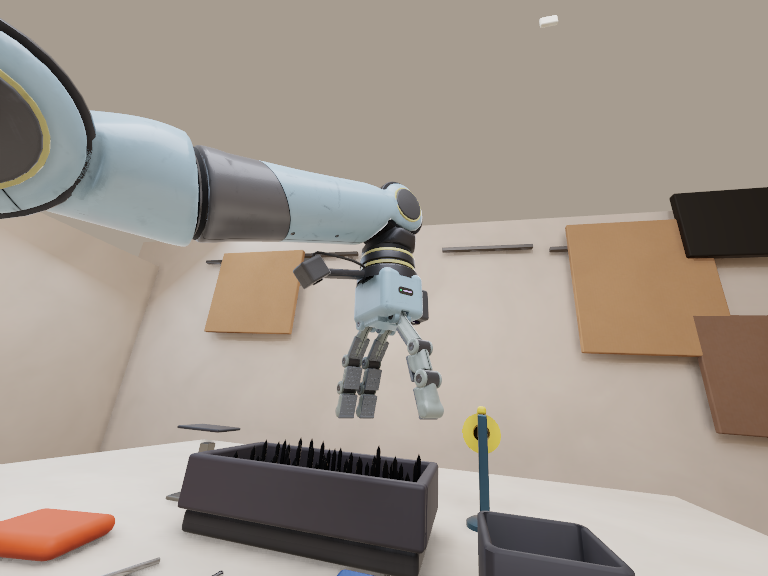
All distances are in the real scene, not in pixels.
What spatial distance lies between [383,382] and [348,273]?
134.4 centimetres

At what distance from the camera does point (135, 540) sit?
44.7 cm

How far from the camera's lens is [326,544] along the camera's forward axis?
16.85 inches

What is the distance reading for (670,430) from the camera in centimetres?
126.2

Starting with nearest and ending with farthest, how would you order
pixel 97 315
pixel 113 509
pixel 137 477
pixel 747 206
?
pixel 113 509 < pixel 137 477 < pixel 747 206 < pixel 97 315

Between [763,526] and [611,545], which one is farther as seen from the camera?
[763,526]

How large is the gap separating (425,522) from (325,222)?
0.391m

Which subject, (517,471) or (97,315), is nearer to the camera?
(517,471)

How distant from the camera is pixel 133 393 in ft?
6.236

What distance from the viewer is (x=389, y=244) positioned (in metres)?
0.351

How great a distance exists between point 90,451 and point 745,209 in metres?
3.437

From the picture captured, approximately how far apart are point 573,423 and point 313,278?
1470 mm

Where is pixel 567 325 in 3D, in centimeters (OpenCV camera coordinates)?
(84.2, 17.2, 147.7)

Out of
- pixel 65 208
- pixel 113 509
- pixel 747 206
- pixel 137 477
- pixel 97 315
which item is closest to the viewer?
pixel 65 208

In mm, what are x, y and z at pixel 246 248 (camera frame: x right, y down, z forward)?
(-886, -255, 2075)

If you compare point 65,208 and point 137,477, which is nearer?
point 65,208

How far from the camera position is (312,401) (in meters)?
1.634

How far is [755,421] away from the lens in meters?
1.164

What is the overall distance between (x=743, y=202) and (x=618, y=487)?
4.346ft

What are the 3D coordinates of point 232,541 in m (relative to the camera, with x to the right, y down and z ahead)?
(-0.216, 0.362, 0.460)

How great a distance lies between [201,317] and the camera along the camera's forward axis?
197.3 centimetres

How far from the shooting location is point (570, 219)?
1642 millimetres

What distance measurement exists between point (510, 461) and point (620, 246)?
3.546 ft
